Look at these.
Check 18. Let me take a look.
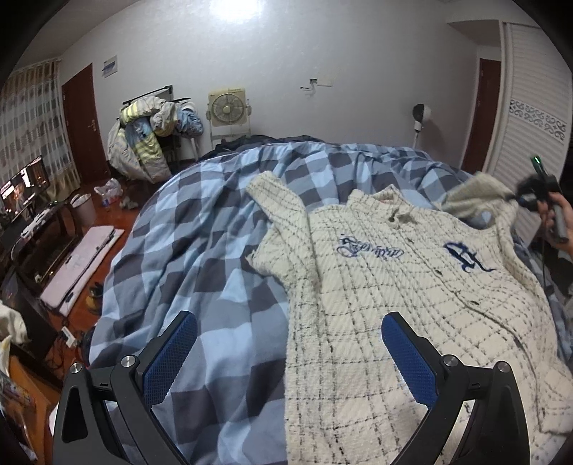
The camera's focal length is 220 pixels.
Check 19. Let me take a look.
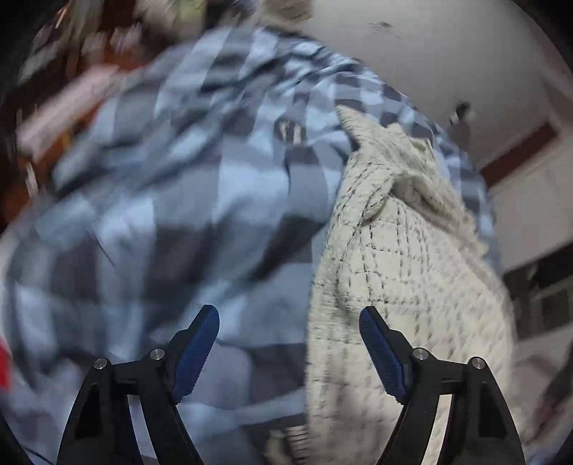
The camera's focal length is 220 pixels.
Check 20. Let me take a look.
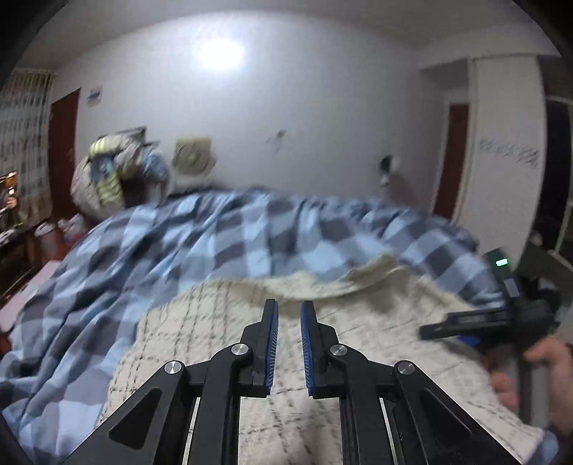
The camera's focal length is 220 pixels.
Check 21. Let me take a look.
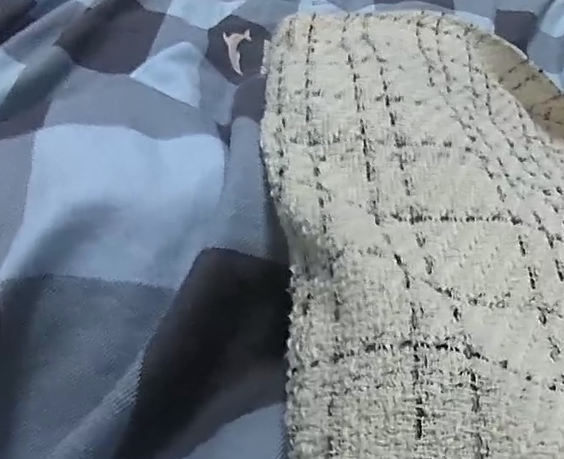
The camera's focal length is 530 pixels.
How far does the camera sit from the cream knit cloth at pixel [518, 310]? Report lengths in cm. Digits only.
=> 14.8
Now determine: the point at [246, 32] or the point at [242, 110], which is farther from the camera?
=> point at [246, 32]
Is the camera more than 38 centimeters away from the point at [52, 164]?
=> No.
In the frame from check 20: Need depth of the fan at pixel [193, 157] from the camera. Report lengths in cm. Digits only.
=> 183.4
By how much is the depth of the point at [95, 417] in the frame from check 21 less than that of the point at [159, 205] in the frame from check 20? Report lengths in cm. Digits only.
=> 49.9
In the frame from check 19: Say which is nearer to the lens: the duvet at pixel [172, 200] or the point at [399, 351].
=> point at [399, 351]
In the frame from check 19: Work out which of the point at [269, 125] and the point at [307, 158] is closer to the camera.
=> point at [307, 158]
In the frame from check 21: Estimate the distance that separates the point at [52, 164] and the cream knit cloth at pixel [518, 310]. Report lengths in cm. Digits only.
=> 17.2
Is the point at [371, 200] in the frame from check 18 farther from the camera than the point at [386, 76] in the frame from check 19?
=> No.
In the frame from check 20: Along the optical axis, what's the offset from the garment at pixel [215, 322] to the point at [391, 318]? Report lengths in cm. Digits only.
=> 3.4
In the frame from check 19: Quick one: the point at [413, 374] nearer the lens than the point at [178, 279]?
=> Yes.
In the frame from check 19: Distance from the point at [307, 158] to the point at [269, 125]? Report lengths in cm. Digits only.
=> 15.3
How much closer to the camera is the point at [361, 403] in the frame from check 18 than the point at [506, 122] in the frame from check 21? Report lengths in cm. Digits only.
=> 12.5
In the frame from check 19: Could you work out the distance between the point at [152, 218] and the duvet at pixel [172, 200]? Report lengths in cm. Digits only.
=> 2.7
